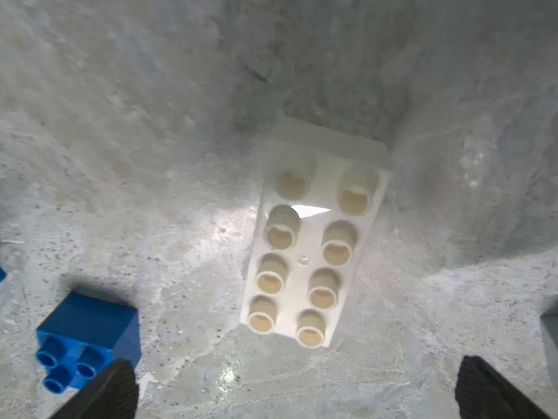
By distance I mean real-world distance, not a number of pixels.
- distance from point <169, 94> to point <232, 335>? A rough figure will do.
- About 10cm apart.
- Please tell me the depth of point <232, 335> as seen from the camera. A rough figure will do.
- I'd estimate 15cm.
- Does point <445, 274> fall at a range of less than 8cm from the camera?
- No.
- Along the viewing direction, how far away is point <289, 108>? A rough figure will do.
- It's roughly 10cm from the lens.
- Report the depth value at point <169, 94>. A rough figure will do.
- Roughly 11cm.
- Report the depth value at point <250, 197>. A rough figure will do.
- Maybe 12cm.
